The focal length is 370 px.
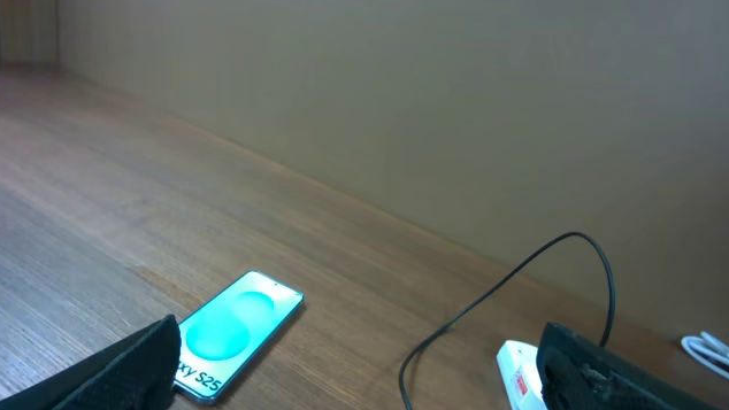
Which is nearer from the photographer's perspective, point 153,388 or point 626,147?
point 153,388

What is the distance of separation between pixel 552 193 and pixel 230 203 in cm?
46.8

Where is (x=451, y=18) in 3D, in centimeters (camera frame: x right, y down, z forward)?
(12.5, -26.9, 53.6)

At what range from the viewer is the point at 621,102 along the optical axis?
490 mm

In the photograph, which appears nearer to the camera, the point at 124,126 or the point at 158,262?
the point at 158,262

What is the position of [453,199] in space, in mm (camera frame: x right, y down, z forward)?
(145, -9, 611)

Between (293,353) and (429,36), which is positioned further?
(429,36)

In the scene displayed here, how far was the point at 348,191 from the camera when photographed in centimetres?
67.9

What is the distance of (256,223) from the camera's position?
497 millimetres

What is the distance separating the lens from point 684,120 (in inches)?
18.56

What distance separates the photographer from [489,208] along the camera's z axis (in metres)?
0.594

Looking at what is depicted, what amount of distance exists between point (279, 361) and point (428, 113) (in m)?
0.425

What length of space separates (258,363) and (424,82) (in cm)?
45.6

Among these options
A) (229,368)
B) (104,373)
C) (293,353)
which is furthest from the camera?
(293,353)

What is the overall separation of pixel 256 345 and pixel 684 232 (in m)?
0.566

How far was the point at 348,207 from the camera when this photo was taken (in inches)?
24.74

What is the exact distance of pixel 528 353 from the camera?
372 mm

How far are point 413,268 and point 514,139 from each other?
0.797ft

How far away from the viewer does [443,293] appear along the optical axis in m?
0.480

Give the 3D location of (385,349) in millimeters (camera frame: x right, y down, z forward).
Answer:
(21, 141, 363)

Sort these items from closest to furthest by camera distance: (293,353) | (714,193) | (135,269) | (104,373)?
(104,373), (293,353), (135,269), (714,193)

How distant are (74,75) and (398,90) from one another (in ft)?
2.475

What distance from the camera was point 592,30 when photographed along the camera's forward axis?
47.9 centimetres
